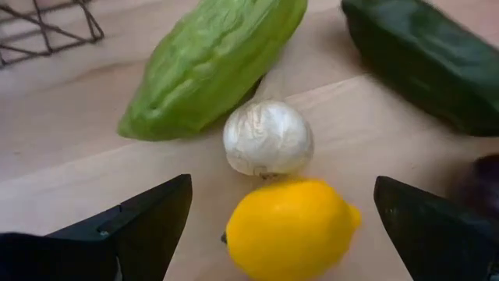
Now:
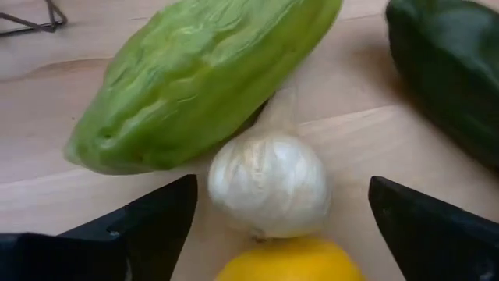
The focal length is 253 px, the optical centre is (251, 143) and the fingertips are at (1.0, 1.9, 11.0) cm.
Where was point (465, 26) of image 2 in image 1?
[398, 12]
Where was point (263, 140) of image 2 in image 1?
[259, 104]
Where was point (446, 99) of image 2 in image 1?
[393, 66]
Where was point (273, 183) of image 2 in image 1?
[269, 130]
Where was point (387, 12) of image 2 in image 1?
[342, 5]
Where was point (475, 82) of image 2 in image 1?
[411, 51]
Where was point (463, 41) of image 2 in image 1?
[398, 22]
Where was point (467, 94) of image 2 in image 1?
[407, 61]
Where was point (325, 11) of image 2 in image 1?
[295, 11]
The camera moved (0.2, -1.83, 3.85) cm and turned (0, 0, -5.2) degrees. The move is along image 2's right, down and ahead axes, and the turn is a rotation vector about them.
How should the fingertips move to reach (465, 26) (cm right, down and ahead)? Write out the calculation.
Same point in image 1: (398, 12)
Lens distortion: small
With the camera's turn undone = (398, 12) rotated by (0, 0, 5.2) degrees = (409, 26)
Parallax in x = 409 − 465 = -56 px
Pixels from centre = 409 − 251 = 158 px
Depth = (focal length × move right − pixels from centre × move ahead) / parallax = (253 × 0.2 − 158 × 3.85) / (-56) = (50.6 − 608.3) / (-56) = -557.7 / (-56) = 10.0 cm
Right of the camera = (x − centre x) × depth / focal length = (465 − 251) × 10.0 / 253 = 8.5 cm
Down from the camera = (y − centre y) × depth / focal length = (26 − 143) × 10.0 / 253 = -4.6 cm
Offset = (right, down, depth) − fingertips = (8.5, -4.6, 10.0) − (1.0, 1.9, 11.0) = (7.5, -6.5, -1.0) cm
Between the fingers? no
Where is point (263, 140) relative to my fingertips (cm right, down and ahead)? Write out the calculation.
Same point in image 1: (259, 104)
Lens distortion: small
With the camera's turn undone = (259, 104) rotated by (0, 0, 5.2) degrees = (263, 105)
Parallax in y = 105 − 140 = -35 px
Pixels from centre = 105 − 143 = -38 px
Depth = (focal length × move down − pixels from centre × move ahead) / parallax = (253 × (-1.83) − (-38) × 3.85) / (-35) = (-462.99 − (-146.3)) / (-35) = -316.69 / (-35) = 9.0 cm
Right of the camera = (x − centre x) × depth / focal length = (263 − 251) × 9.0 / 253 = 0.4 cm
Down from the camera = (y − centre y) × depth / focal length = (140 − 143) × 9.0 / 253 = -0.1 cm
Offset = (right, down, depth) − fingertips = (0.4, -0.1, 9.0) − (1.0, 1.9, 11.0) = (-0.6, -2.0, -2.0) cm
Between the fingers? no
